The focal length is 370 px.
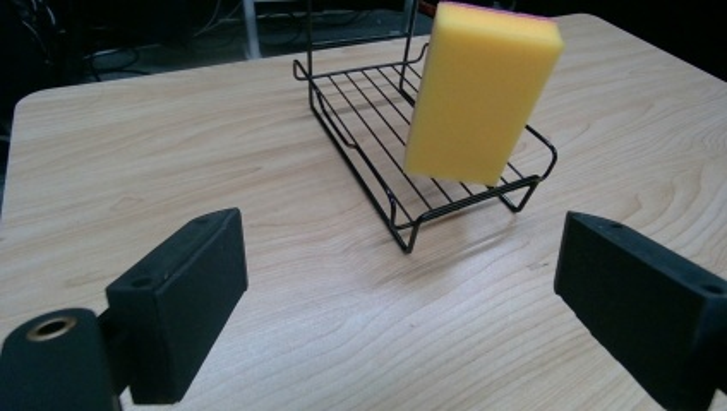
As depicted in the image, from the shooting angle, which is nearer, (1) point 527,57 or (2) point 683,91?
(1) point 527,57

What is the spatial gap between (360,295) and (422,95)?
0.134 meters

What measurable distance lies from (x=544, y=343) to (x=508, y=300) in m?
0.033

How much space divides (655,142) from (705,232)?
4.78 inches

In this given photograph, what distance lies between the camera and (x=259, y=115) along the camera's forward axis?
36.0cm

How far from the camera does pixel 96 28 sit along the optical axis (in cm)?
157.7

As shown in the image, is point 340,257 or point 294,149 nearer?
point 340,257

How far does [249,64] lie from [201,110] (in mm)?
98

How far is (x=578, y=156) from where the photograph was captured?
0.366m

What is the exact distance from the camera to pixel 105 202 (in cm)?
27.5

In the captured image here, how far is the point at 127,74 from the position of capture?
4.925 feet

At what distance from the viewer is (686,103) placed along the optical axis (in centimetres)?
45.7

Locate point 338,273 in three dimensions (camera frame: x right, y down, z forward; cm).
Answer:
(-1.7, 4.6, 25.5)

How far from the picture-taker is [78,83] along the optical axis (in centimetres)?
140.4

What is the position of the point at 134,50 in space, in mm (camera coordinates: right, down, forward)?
(-1008, -685, 1624)

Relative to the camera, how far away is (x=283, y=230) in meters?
0.274

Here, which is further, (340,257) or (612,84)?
(612,84)

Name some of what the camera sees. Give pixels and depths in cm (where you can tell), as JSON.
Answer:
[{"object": "sponge", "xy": [479, 95], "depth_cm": 22.1}, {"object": "rack", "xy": [403, 129]}]
